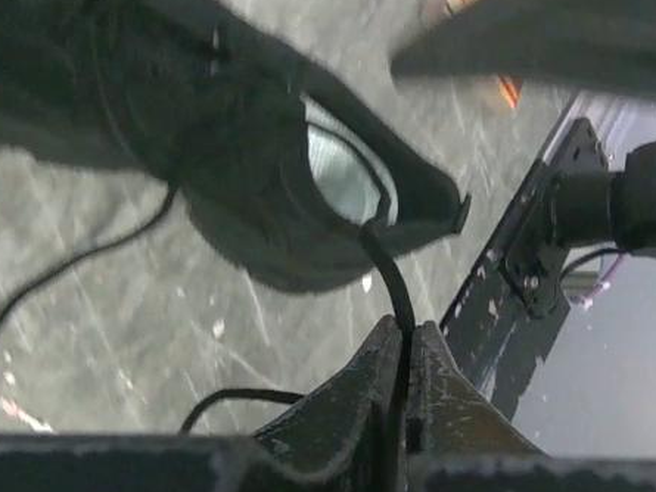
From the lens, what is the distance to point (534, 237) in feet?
1.71

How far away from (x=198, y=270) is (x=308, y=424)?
0.27m

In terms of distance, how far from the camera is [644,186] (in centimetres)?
45.6

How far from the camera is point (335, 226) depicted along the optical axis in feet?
0.94

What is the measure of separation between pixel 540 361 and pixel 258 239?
33.2 centimetres

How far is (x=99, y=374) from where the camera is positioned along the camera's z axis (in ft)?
1.03

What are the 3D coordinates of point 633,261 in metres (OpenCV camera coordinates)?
(0.337, 0.017, 0.659)

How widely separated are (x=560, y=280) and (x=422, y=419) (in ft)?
1.64

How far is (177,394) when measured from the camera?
335 millimetres

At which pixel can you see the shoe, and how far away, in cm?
[109, 87], 24.5 cm

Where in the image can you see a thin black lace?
(382, 264)

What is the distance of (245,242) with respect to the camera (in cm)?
32.0

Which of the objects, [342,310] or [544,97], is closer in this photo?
[342,310]

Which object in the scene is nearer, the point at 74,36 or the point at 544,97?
the point at 74,36

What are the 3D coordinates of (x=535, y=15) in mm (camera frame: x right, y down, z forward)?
(47, -53, 139)

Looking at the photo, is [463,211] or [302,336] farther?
[302,336]

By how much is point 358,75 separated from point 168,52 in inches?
7.53

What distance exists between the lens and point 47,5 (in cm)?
23.3

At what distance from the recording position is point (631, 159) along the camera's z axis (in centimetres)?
47.3
